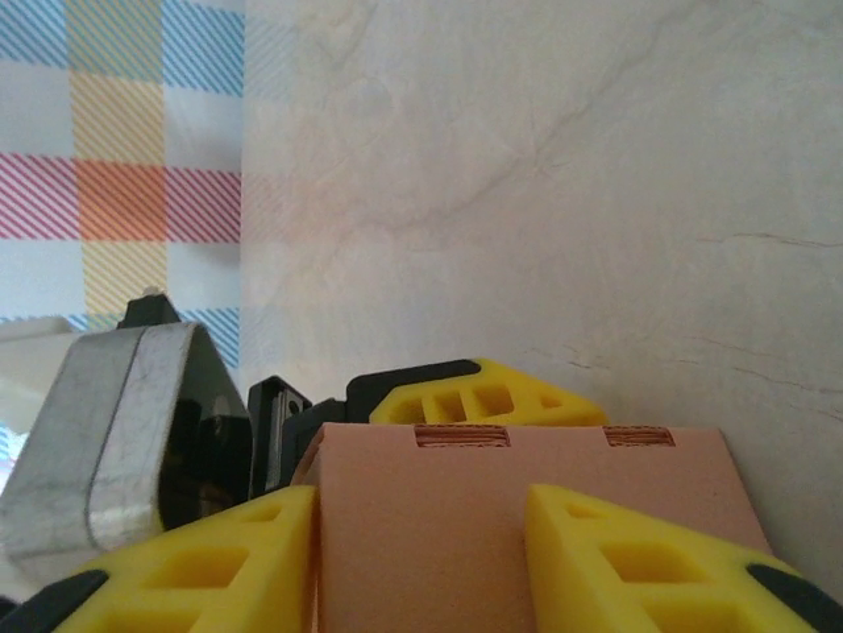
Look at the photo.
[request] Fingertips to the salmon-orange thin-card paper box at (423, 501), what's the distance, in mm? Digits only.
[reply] 3
